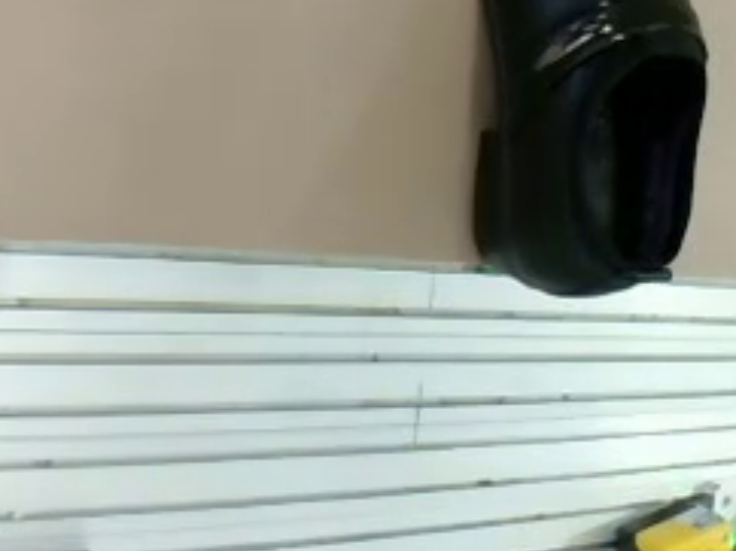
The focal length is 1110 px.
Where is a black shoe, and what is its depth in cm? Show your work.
Pixel: (591, 22)
Opposite edges: (492, 26), (699, 31)
Size in pixels = √((699 − 492)² + (31 − 26)²) = 207 px
True size ≈ 9.8 cm
Depth = focal length × true size ÷ size in pixels = 1110 × 9.8 ÷ 207 = 52.6 cm
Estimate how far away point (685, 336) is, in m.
0.857
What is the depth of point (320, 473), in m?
0.694
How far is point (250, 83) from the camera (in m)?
0.472
